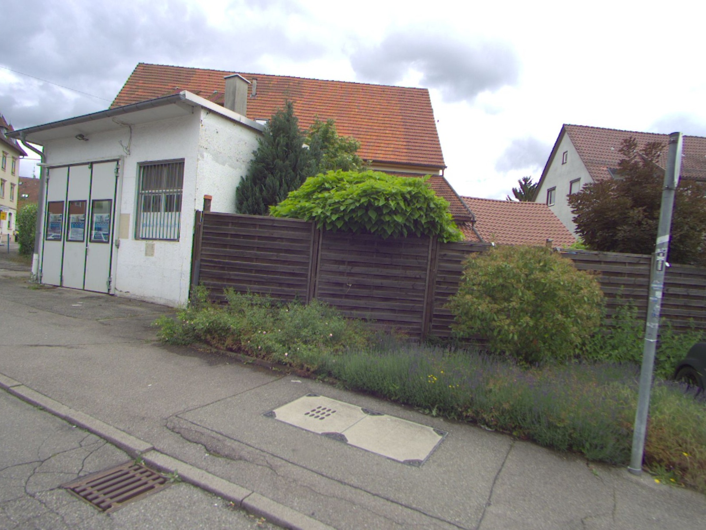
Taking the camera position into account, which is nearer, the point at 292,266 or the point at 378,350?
the point at 378,350

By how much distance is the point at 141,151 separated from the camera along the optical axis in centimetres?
1034

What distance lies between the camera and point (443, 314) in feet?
22.9

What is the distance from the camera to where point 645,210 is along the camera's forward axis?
24.6ft

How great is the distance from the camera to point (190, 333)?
6428mm

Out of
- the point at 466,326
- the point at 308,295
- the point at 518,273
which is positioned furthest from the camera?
the point at 308,295

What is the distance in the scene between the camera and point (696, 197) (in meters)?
7.46

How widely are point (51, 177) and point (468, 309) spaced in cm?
1230

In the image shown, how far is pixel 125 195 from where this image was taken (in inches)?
416

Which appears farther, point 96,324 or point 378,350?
point 96,324

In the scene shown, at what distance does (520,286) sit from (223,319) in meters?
3.95

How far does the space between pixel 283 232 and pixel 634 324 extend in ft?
18.7

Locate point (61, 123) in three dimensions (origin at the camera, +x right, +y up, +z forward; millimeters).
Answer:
(-7381, 3446, 10933)

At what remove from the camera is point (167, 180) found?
32.9ft

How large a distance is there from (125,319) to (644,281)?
29.8 feet

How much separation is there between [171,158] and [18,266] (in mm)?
11054

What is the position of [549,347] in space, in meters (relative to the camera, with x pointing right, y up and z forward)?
(2.64, -1.07, 5.91)

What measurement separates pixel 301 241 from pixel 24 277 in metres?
11.1

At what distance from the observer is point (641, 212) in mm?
7553

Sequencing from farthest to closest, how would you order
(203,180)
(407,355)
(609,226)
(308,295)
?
(203,180) → (609,226) → (308,295) → (407,355)

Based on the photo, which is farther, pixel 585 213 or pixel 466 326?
pixel 585 213

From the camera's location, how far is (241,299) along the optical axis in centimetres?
646

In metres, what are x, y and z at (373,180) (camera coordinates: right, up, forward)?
(0.32, 1.28, 6.96)
